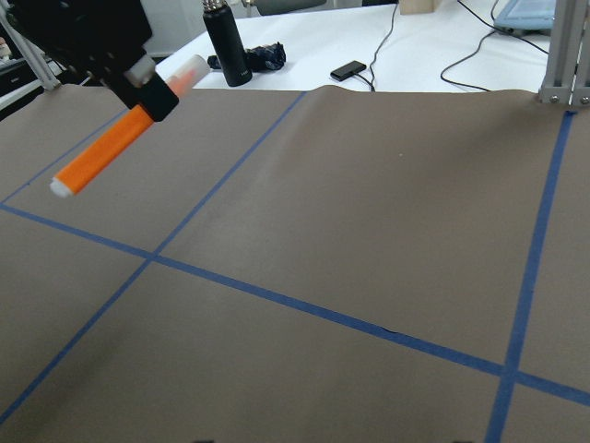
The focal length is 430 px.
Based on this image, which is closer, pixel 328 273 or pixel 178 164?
pixel 328 273

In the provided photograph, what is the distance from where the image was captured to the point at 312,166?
0.575m

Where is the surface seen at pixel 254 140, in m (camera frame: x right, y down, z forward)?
(-0.063, -0.124, 0.664)

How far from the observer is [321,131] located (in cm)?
63.2

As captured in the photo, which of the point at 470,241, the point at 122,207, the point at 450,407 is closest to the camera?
the point at 450,407

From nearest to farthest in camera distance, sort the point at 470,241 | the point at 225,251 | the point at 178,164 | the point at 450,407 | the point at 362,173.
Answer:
the point at 450,407 → the point at 470,241 → the point at 225,251 → the point at 362,173 → the point at 178,164

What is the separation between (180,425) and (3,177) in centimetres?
70.1

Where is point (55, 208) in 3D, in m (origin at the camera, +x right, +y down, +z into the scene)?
(-0.380, -0.019, 0.675)

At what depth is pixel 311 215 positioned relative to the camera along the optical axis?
1.653ft

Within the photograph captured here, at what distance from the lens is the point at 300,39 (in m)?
1.237

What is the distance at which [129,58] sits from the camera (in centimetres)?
25.6

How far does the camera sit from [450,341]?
0.348m

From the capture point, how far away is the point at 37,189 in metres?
0.738

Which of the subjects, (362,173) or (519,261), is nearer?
(519,261)

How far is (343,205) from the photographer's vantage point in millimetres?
501

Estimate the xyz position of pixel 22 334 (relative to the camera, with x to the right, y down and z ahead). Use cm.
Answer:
(-31.2, 13.1, 48.4)

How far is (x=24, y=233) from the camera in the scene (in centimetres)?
64.4

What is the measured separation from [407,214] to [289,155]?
0.701 feet

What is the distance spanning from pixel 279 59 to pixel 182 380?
90.6cm

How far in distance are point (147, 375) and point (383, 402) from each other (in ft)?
0.726

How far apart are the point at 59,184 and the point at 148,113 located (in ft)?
0.226

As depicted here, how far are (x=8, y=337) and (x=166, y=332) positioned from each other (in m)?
0.207

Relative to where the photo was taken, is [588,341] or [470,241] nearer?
[588,341]
